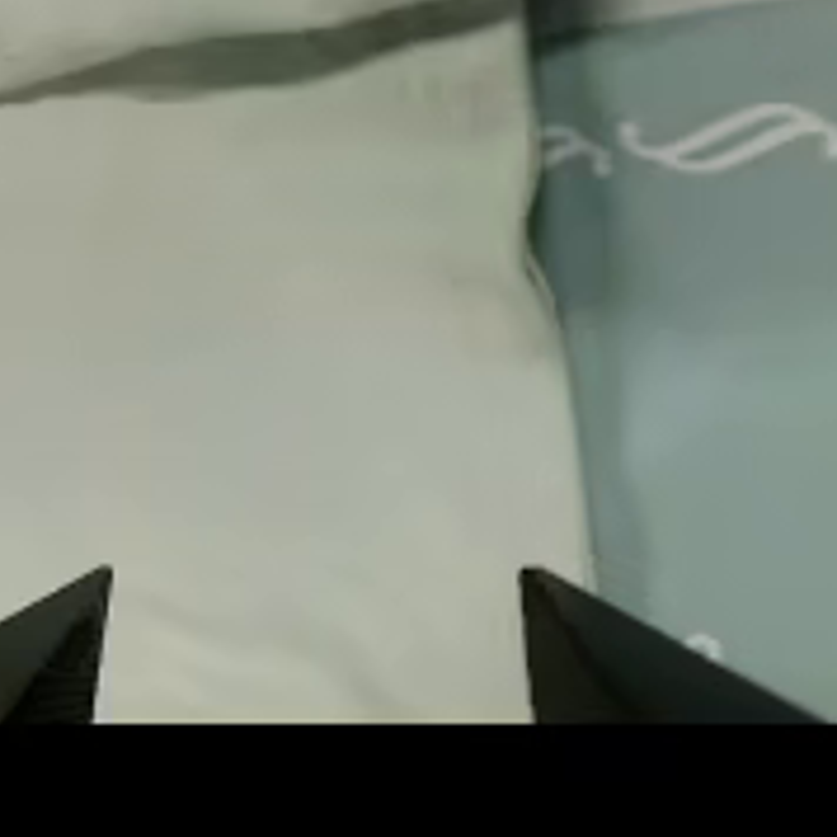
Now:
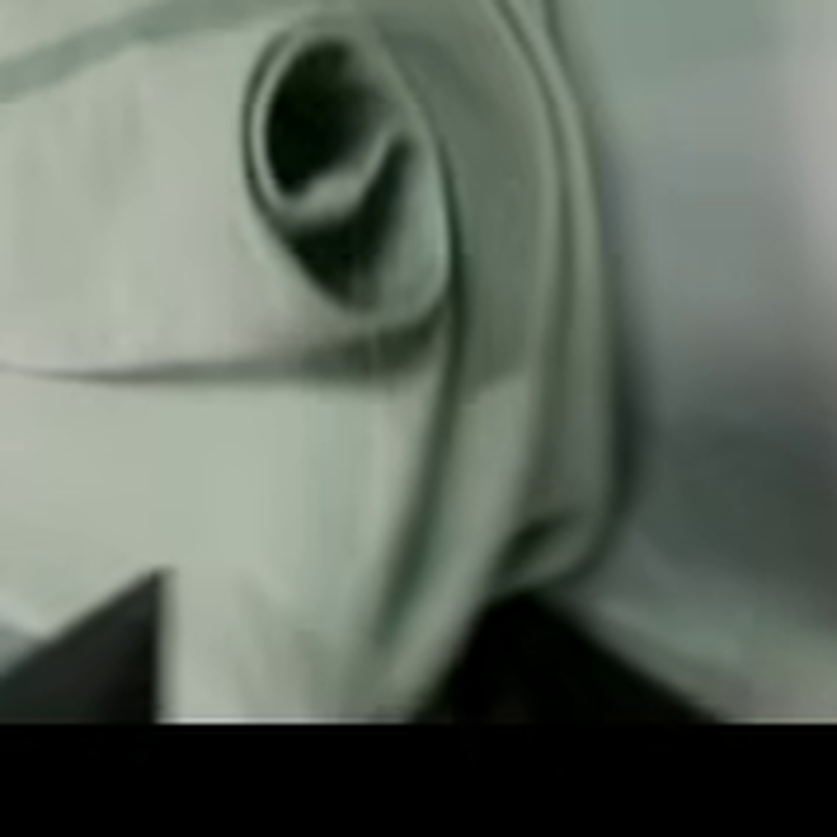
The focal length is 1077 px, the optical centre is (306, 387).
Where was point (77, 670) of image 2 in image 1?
on the gripper
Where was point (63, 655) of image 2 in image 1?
on the gripper
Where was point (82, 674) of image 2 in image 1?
on the gripper
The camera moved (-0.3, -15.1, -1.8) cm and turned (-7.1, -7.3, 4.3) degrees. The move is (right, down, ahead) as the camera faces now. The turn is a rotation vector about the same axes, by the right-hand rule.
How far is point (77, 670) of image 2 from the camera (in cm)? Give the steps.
In image 1: it moves with the camera, so can't triangulate
Estimated depth ≈ 14.6 cm
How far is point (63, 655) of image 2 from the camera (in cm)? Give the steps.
In image 1: it moves with the camera, so can't triangulate
Estimated depth ≈ 15.1 cm
